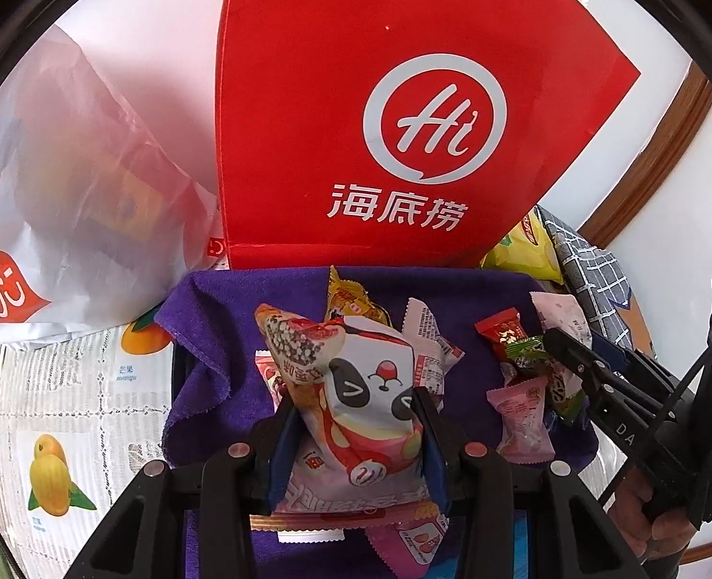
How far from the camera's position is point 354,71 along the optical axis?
0.348 ft

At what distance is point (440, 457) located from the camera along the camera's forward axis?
0.227ft

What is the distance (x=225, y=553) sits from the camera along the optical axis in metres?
0.035

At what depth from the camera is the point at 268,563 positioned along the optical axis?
0.109 meters

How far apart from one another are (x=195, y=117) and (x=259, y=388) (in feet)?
0.721

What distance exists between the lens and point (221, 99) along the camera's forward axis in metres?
0.102

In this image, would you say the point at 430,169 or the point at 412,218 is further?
the point at 412,218

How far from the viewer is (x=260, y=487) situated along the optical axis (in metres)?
0.060

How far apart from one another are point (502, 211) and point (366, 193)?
4.30 inches

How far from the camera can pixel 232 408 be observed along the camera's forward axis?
165 mm

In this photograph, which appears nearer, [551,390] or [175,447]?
[175,447]

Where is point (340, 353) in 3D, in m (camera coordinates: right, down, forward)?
(-0.005, 0.019, 0.088)

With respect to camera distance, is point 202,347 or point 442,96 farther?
point 202,347

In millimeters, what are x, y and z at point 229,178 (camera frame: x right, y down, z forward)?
(-67, -61, 141)

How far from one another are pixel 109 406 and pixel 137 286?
0.293 ft

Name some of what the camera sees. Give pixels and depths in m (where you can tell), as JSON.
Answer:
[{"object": "pink candy", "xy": [524, 414], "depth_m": 0.184}, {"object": "red candy", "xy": [498, 328], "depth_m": 0.247}, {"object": "panda-print snack bag", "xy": [356, 369], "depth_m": 0.087}, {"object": "purple cloth", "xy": [207, 351], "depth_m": 0.160}, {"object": "bench", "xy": [70, 393]}]

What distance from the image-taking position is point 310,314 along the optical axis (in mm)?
220

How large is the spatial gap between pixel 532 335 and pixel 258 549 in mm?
296
